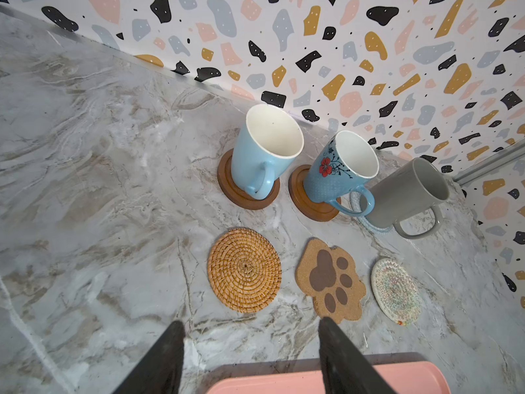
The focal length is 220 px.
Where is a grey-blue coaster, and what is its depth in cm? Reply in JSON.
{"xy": [373, 230], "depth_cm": 42.9}
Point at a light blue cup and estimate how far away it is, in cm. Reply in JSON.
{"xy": [270, 141], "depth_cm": 32.4}
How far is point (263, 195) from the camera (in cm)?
27.0
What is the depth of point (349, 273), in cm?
36.2
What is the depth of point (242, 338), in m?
0.268
